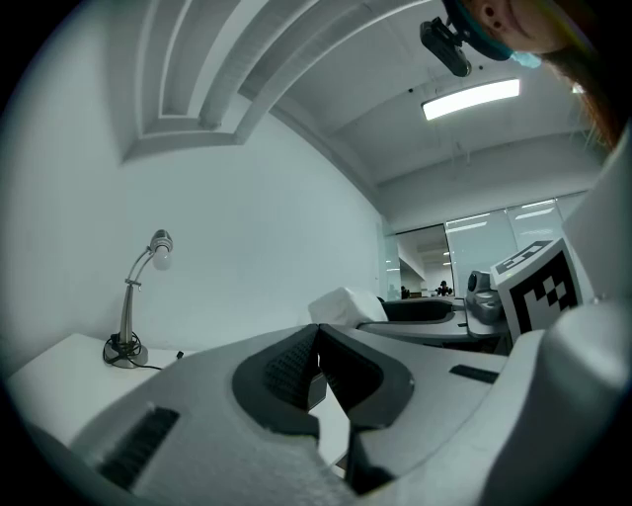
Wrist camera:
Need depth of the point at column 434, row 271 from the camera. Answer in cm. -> 388.2
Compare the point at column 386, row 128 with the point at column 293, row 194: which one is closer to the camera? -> point at column 293, row 194
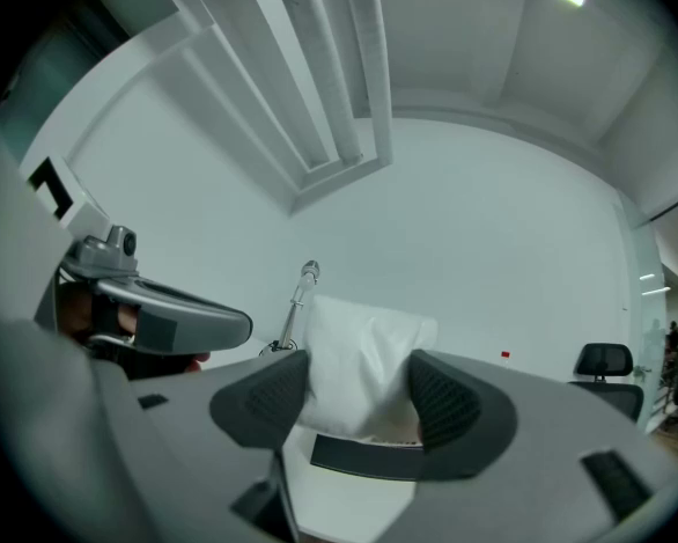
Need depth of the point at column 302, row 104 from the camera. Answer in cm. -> 66.2
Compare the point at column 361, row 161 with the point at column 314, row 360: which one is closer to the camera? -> point at column 314, row 360
